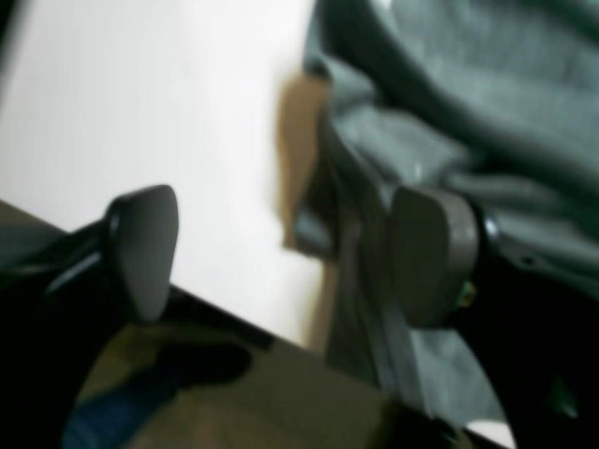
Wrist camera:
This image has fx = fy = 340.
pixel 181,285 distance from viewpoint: 17 cm
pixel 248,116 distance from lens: 17 cm
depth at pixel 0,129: 18 cm
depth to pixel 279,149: 16 cm
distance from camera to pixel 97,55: 18 cm
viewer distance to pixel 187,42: 17 cm
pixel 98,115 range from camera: 17 cm
